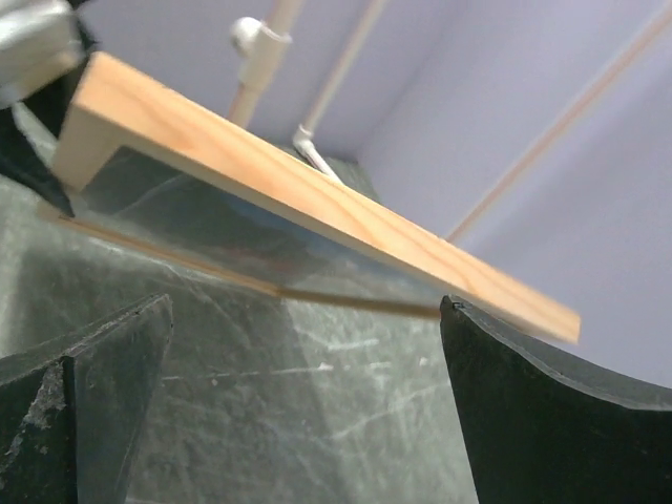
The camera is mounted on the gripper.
The direct distance between the surface at (552, 255) and the surface at (207, 55) works out to 25.9 inches.
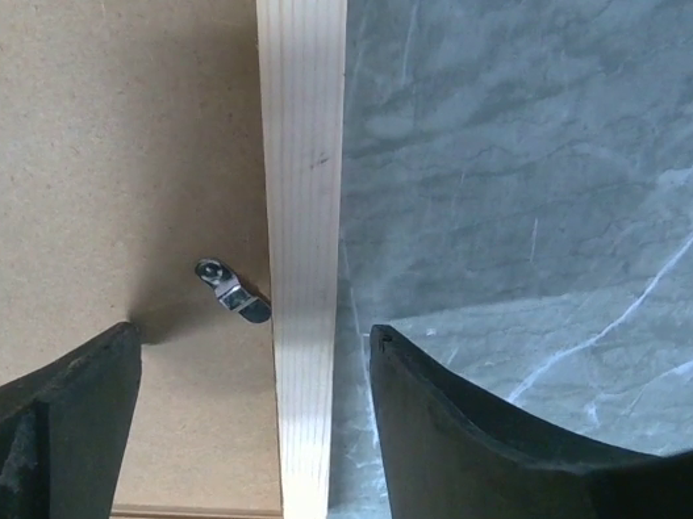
The direct distance between the surface at (575, 218) and the surface at (655, 221) works out to 0.7 inches.
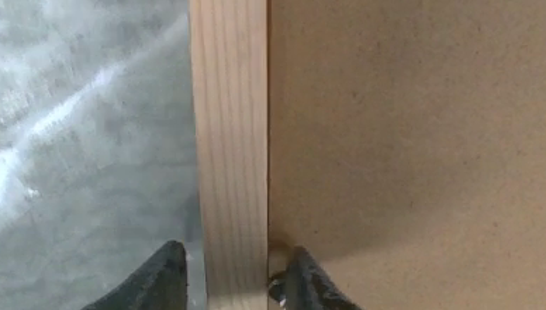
The direct distance between the surface at (82, 97) and the surface at (289, 11) works out to 1.9 inches.
